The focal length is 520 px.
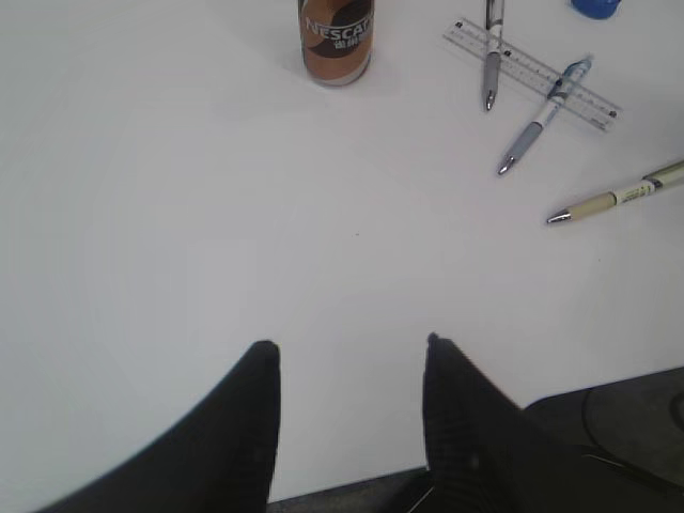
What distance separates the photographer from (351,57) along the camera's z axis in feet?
1.36

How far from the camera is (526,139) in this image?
1.383 feet

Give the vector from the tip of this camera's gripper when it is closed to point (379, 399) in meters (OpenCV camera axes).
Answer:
(0.023, 0.076, 0.232)

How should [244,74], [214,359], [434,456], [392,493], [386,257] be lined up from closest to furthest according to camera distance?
[434,456] < [392,493] < [214,359] < [386,257] < [244,74]

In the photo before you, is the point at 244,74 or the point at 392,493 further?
the point at 244,74

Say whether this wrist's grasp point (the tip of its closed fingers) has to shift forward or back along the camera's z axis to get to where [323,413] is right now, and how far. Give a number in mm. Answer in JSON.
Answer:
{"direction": "forward", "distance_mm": 229}

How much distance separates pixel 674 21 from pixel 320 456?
48.4 centimetres

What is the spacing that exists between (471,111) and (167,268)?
27.4 centimetres

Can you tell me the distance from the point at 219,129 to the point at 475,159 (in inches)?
8.22

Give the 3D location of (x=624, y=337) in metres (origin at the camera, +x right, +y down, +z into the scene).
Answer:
(0.197, 0.069, 0.371)

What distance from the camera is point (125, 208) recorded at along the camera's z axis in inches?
15.89

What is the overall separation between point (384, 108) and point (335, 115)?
0.04 m

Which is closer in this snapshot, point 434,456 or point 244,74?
point 434,456

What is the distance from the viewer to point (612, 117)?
17.10 inches

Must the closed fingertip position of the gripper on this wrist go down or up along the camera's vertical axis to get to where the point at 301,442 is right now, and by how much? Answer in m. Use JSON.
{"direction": "down", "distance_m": 0.101}

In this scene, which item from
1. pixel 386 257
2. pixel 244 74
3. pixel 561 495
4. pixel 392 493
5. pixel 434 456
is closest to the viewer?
pixel 561 495

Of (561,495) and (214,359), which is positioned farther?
(214,359)

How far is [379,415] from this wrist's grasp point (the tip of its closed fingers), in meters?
0.24

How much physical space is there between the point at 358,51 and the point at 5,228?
29.9 cm

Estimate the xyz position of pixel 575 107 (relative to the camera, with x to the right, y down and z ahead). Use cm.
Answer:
(19.3, -10.9, 44.1)

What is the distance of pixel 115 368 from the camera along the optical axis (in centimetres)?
35.9

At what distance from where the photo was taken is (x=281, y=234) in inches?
15.62

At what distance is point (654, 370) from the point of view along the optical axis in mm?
364

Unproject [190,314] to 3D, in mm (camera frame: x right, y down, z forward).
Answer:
(-108, 54, 373)

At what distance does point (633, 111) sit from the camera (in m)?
0.44

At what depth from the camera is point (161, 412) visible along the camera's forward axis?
34.9cm

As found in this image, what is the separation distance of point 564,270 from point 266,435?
33.6 centimetres
